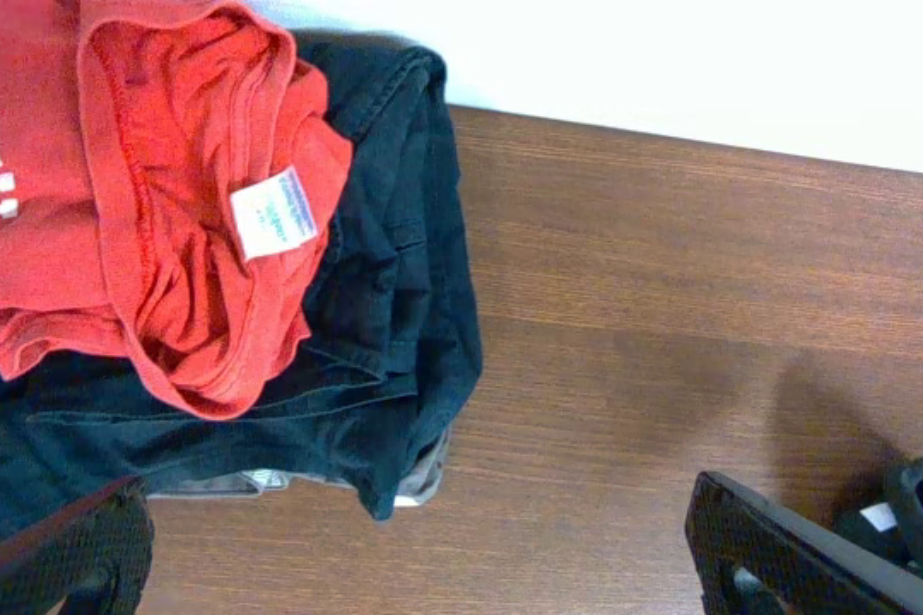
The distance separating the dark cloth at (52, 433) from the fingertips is 258 mm.
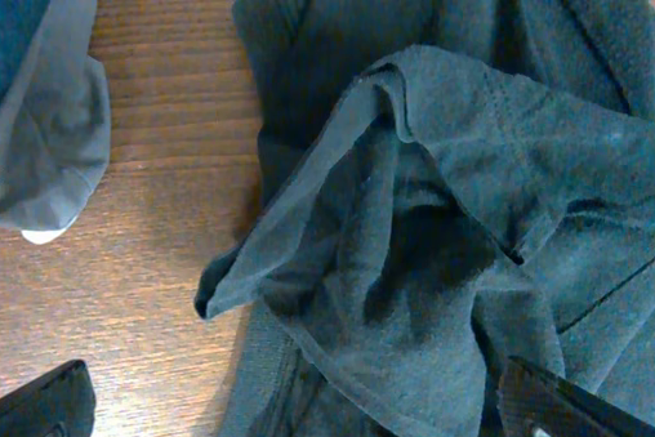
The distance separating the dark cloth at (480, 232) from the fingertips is 102 mm.
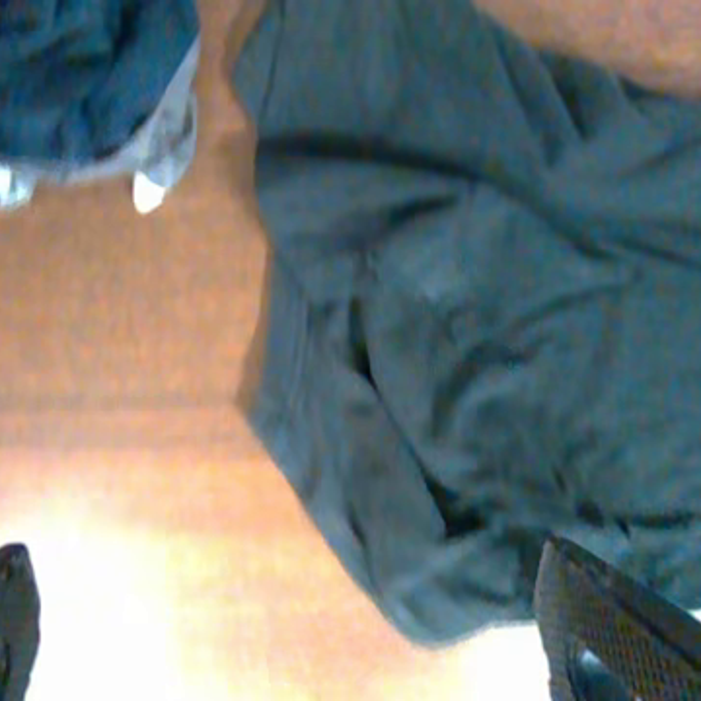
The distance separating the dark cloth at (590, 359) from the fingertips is 331 mm.
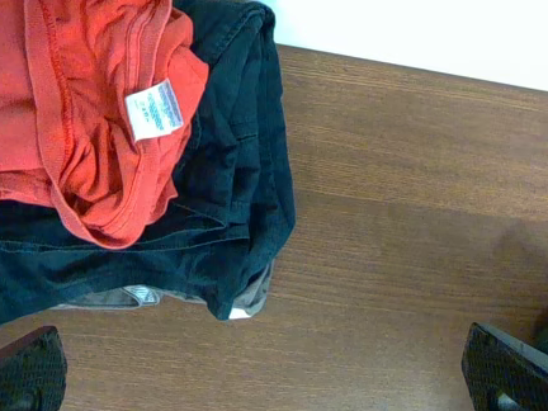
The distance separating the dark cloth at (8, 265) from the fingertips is 280 mm.
